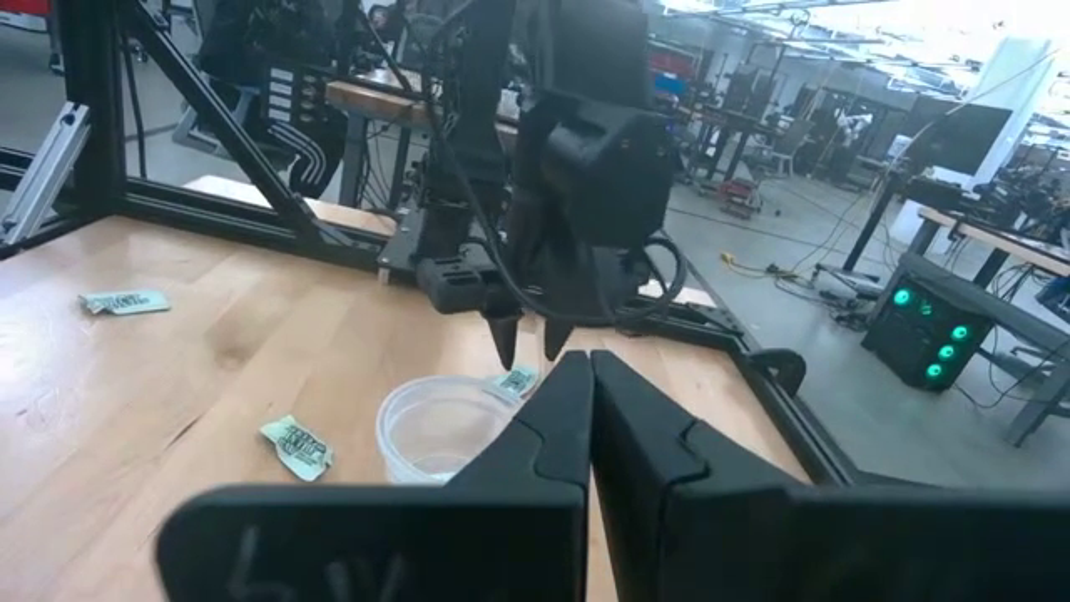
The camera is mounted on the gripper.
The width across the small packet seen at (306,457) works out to 2.5 cm.
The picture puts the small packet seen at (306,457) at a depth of 34.5 cm.
